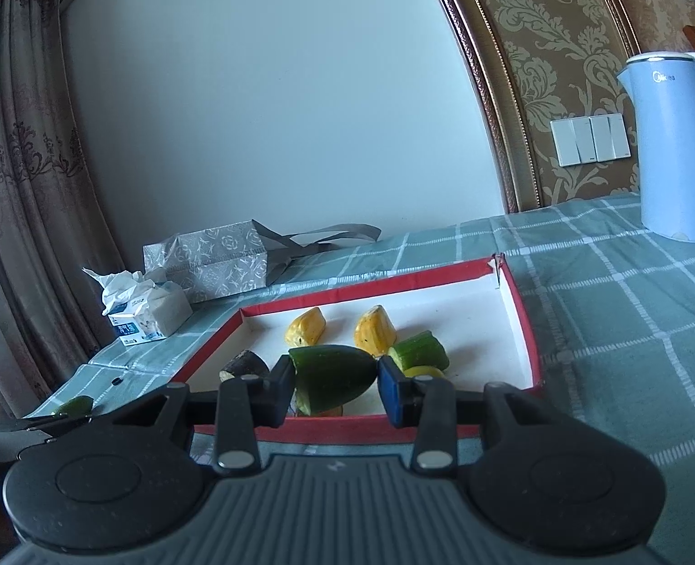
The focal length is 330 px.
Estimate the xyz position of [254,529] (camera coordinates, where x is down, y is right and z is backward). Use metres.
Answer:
(0.037, -0.013, -0.039)

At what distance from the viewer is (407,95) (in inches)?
24.28

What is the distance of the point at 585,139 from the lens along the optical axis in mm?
476

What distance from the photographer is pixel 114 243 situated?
1031 mm

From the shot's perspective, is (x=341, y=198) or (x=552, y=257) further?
(x=341, y=198)

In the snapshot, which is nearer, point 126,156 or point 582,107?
point 582,107

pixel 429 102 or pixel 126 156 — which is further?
pixel 126 156

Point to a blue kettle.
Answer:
(670, 150)

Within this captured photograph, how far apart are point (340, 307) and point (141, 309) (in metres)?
0.34

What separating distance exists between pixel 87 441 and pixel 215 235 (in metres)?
0.54

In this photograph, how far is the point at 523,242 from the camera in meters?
0.40

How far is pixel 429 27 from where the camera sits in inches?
20.90

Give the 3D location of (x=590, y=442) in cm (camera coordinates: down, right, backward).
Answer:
(3.4, 5.2, -5.2)

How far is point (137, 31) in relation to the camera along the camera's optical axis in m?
0.69

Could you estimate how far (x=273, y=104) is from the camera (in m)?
0.71

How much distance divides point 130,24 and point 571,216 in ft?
4.27

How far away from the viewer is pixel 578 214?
42.9 centimetres

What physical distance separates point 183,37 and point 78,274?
783 millimetres
